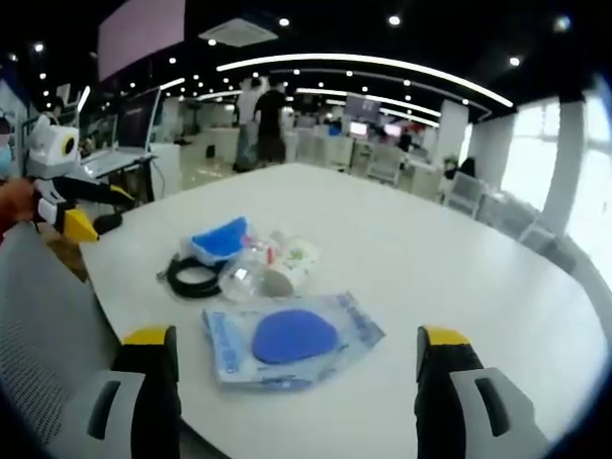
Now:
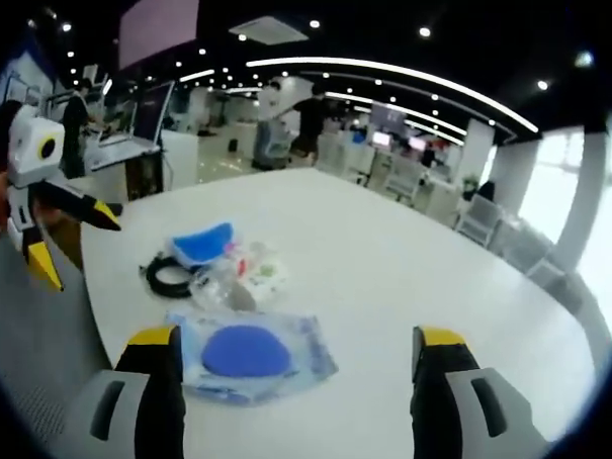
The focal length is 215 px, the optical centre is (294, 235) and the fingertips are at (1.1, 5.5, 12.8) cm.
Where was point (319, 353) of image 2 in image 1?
[363, 323]
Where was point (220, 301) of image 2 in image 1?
[254, 292]
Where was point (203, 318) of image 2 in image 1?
[243, 311]
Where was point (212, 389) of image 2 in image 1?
[273, 380]
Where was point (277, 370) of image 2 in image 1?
[327, 347]
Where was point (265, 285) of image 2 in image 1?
[298, 268]
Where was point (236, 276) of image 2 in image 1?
[266, 264]
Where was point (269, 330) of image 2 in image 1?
[312, 311]
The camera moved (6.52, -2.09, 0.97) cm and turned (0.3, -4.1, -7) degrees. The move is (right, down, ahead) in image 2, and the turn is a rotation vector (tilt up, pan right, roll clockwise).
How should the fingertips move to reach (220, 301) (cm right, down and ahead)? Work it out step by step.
Same point in image 1: (254, 292)
Lens distortion: too large to triangulate
Depth by eye ≈ 30.8 cm
Right of the camera ≈ -11.6 cm
Down from the camera ≈ 10.3 cm
Offset = (right, down, depth) - fingertips = (-11.6, 10.3, 30.8) - (1.1, 5.5, 12.8) = (-12.7, 4.8, 18.0) cm
Would the fingertips close on that exact spot? no
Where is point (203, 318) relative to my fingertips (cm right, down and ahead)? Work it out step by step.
Same point in image 1: (243, 311)
Lens distortion: too large to triangulate
Depth by eye ≈ 26.5 cm
Right of the camera ≈ -12.7 cm
Down from the camera ≈ 11.7 cm
Offset = (right, down, depth) - fingertips = (-12.7, 11.7, 26.5) - (1.1, 5.5, 12.8) = (-13.8, 6.2, 13.7) cm
Would the fingertips close on that exact spot? no
